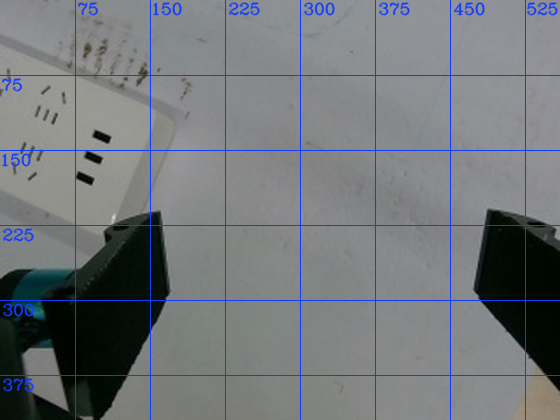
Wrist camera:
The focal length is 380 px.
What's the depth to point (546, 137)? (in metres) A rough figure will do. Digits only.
0.23

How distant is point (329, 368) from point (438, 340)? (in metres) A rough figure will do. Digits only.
0.07

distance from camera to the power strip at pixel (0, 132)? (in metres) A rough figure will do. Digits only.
0.24

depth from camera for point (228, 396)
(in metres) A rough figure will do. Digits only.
0.25

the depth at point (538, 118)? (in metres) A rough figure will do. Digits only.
0.23

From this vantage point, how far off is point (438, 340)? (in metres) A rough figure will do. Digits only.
0.24

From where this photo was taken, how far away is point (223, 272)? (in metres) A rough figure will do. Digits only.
0.26

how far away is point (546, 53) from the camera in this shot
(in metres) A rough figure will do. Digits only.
0.24

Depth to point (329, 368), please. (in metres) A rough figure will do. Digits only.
0.25

